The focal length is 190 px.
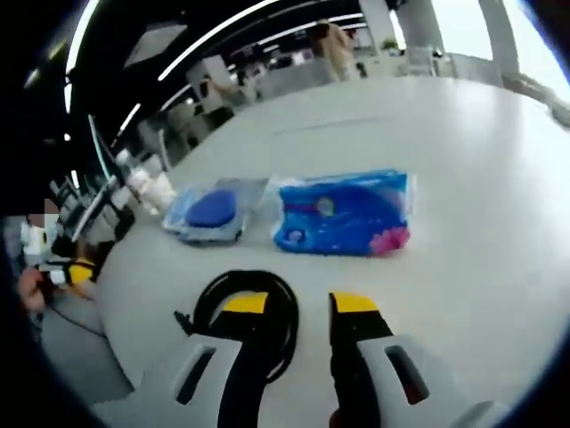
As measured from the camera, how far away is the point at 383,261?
13.8 centimetres

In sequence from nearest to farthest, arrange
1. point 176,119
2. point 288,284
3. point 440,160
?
point 288,284 < point 440,160 < point 176,119

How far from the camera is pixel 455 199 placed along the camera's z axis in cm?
14.5

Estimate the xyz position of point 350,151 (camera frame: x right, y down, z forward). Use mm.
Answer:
(87, -89, 271)

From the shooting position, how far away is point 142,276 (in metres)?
0.23

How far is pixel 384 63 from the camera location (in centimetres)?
206.4

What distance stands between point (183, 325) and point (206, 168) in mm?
411

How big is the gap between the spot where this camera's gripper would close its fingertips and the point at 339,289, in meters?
0.03

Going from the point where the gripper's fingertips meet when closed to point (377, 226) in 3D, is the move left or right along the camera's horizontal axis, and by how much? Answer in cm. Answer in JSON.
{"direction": "right", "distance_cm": 6.1}

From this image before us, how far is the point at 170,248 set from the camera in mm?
255

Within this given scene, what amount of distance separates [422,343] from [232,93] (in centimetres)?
328.1

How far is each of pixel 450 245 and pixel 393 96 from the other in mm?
483

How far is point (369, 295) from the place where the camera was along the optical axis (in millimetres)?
123

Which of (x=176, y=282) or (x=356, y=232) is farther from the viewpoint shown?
(x=176, y=282)

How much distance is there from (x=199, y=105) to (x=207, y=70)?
28.67 inches

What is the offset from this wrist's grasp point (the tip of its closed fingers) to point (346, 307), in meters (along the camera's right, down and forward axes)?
(0.016, -0.006, -0.044)

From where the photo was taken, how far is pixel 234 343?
52 mm

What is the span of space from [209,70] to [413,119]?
379.1cm

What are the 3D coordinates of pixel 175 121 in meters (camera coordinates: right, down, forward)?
(-2.470, -1.843, 3.110)

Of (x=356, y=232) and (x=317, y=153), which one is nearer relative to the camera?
(x=356, y=232)

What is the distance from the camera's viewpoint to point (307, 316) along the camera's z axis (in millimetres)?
128

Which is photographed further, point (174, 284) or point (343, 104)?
point (343, 104)

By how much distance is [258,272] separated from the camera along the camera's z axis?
16.1 cm

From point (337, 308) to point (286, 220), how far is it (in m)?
0.12

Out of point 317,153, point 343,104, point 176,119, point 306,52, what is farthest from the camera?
point 176,119

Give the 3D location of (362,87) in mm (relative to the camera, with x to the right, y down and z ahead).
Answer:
(257, -454, 568)

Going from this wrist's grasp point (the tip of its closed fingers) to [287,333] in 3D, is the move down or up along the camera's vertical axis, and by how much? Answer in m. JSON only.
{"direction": "down", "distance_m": 0.035}
